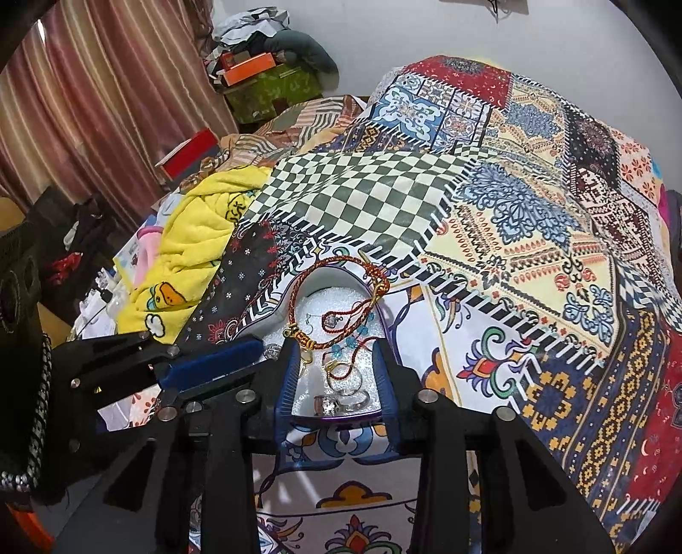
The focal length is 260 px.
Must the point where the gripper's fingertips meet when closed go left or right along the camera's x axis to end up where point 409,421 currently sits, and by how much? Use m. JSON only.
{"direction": "right", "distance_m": 0.022}

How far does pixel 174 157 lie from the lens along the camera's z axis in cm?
87.3

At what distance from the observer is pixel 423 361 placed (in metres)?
0.15

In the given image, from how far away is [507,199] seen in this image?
7.02 inches

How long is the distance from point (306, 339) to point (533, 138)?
1.696 feet

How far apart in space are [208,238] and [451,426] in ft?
1.39

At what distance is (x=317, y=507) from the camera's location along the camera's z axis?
11.2 cm

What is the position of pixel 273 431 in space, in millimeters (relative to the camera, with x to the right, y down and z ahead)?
(-17, 44, 67)

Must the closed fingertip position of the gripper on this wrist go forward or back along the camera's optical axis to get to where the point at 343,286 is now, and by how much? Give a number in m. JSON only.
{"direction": "forward", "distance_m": 0.034}

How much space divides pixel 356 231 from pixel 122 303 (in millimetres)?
512

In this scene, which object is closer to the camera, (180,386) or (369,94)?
(180,386)

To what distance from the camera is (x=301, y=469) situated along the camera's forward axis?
125 mm

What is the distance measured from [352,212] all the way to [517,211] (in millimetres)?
143

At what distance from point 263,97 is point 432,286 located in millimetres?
1484

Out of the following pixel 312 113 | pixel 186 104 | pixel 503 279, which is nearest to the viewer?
pixel 503 279

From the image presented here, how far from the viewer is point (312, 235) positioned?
23.2cm

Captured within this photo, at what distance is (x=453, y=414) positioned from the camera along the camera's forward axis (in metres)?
0.07

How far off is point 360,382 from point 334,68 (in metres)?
1.71

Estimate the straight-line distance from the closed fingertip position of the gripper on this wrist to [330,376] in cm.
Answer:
2.1

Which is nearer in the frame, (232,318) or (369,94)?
(232,318)

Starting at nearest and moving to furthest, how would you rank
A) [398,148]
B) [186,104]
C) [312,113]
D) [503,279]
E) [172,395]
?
[172,395]
[503,279]
[398,148]
[312,113]
[186,104]

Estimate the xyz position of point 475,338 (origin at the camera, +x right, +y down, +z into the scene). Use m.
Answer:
(0.095, 0.037, 0.154)

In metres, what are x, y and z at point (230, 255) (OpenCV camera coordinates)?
(-0.124, -0.033, 0.304)

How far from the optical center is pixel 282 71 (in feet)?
3.60

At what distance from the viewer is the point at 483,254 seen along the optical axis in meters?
0.17

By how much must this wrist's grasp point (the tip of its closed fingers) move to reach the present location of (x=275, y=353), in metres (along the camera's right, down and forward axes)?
(-0.036, 0.007, 0.024)

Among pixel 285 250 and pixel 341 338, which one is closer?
pixel 341 338
